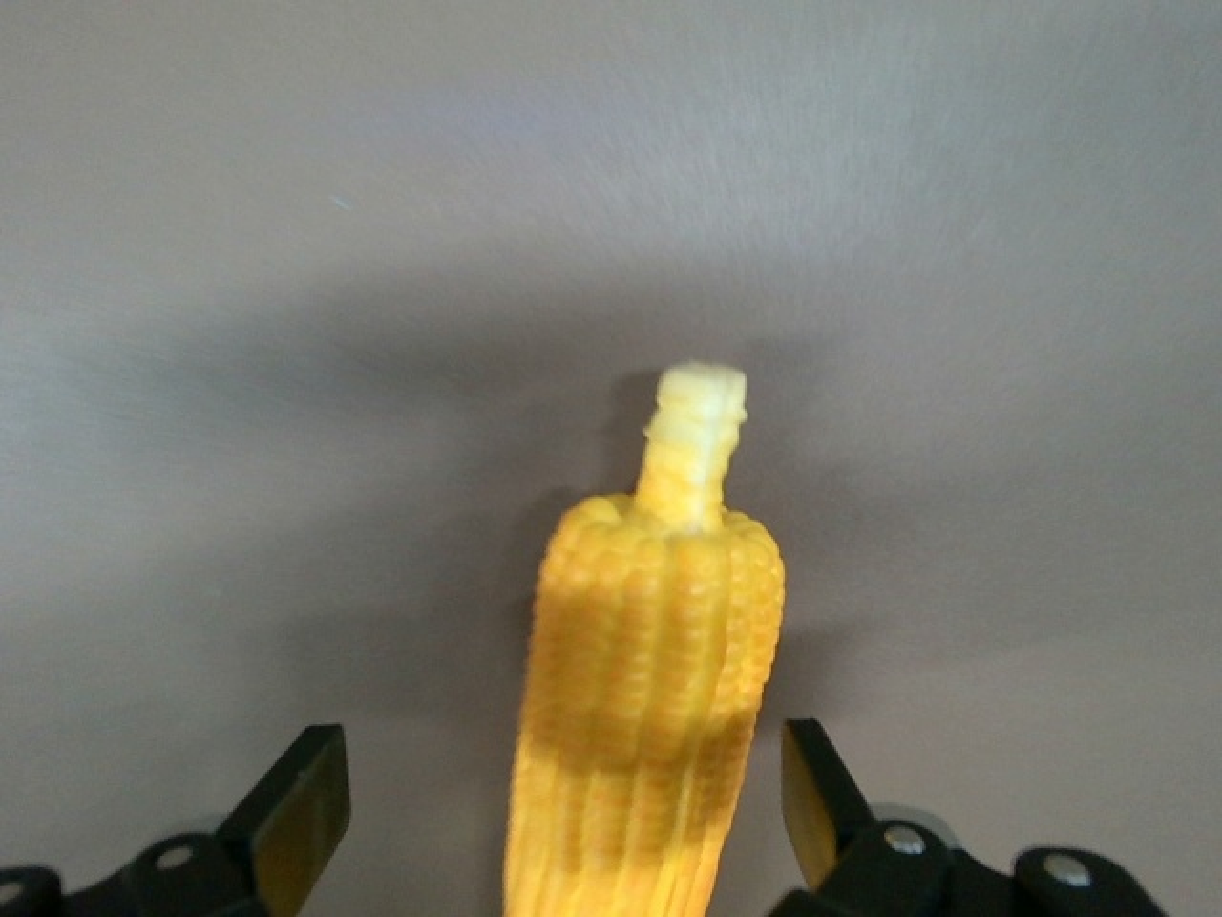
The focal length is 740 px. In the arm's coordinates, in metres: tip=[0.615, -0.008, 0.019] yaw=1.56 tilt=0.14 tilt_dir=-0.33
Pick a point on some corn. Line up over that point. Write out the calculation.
Corn: pixel (659, 597)
Going straight down, the gripper lands at: (567, 730)
Gap right in the picture ~ 0.020 m
Gap up in the picture ~ 0.042 m
Picture right, in the arm's axes = (cos(yaw), sin(yaw)) = (cos(1.56), sin(1.56)) = (0.011, 1.000)
Picture up, in the arm's axes = (-sin(yaw), cos(yaw)) = (-1.000, 0.011)
Move = gap right * picture right + gap up * picture up = 0.020 * (0.011, 1.000) + 0.042 * (-1.000, 0.011) = (-0.042, 0.020) m
New position = tip + move = (0.615, -0.008) + (-0.042, 0.020) = (0.573, 0.012) m
Distance to move = sqrt((-0.042)**2 + 0.020**2) = 0.047 m
Lined up before the move (within 0.02 m)? 0.047 >= 0.02, so no
